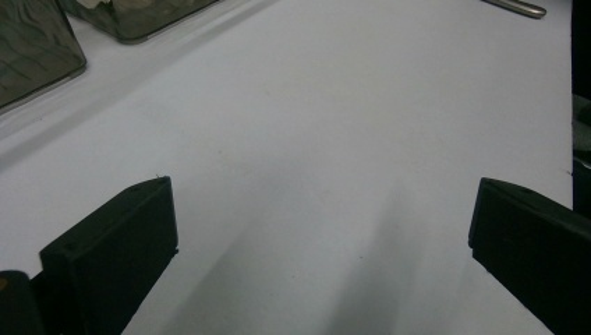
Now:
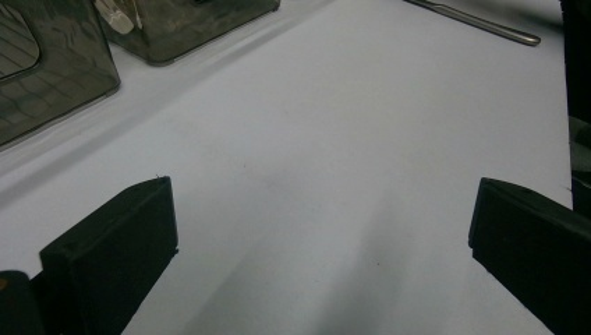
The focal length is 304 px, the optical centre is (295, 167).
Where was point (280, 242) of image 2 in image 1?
[257, 234]
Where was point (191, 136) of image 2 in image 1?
[164, 120]
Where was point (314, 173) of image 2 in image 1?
[296, 159]
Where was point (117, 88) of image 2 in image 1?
[83, 69]
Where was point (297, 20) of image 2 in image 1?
out of view
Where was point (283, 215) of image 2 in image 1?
[261, 205]
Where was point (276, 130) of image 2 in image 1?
[257, 113]
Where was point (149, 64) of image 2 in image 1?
[120, 42]
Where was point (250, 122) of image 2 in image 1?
[228, 104]
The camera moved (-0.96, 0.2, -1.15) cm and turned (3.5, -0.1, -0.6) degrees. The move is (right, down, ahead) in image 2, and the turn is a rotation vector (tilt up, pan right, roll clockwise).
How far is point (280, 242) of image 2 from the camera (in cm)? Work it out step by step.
In image 1: (257, 234)
Lens distortion: small
Corrected for the turn = (257, 234) rotated by (-3.5, 0.1, 0.6) degrees = (256, 253)
Disparity in x = 256 - 280 = -24 px
Pixels from centre = 256 - 295 = -39 px
Depth = (focal length * move right - pixels from centre * move ahead) / disparity = (304 * (-0.96) - (-39) * (-1.15)) / (-24) = (-291.84 - 44.85) / (-24) = -336.69 / (-24) = 14.0 cm
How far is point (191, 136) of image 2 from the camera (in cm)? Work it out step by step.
In image 1: (164, 120)
Lens distortion: small
Corrected for the turn = (164, 120) rotated by (-3.5, 0.1, 0.6) degrees = (166, 138)
Disparity in x = 166 - 191 = -25 px
Pixels from centre = 166 - 295 = -129 px
Depth = (focal length * move right - pixels from centre * move ahead) / disparity = (304 * (-0.96) - (-129) * (-1.15)) / (-25) = (-291.84 - 148.35) / (-25) = -440.19 / (-25) = 17.6 cm
